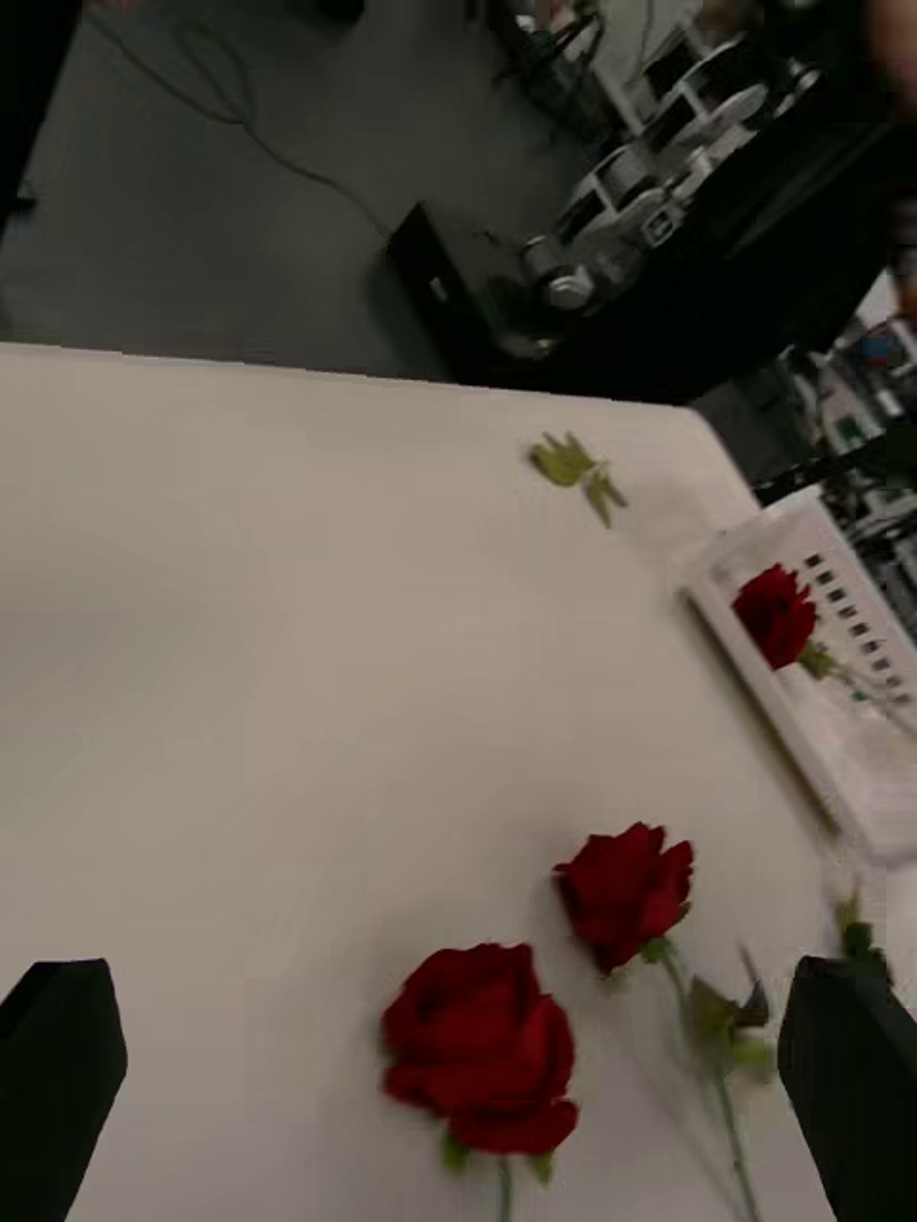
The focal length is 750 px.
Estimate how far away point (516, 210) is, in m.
3.49
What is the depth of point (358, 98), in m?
2.87
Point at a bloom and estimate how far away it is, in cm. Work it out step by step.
Position in the image: (774, 608)
Opposite edges: (756, 576), (803, 646)
Size in pixels = √((803 − 756)² + (646 − 576)²) = 84 px
Real size ≈ 8.7 cm
Depth = focal length × real size ÷ size in pixels = 750 × 8.7 ÷ 84 = 77.7 cm
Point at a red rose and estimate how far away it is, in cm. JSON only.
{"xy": [486, 1045], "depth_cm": 30.1}
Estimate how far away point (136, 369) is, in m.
0.43
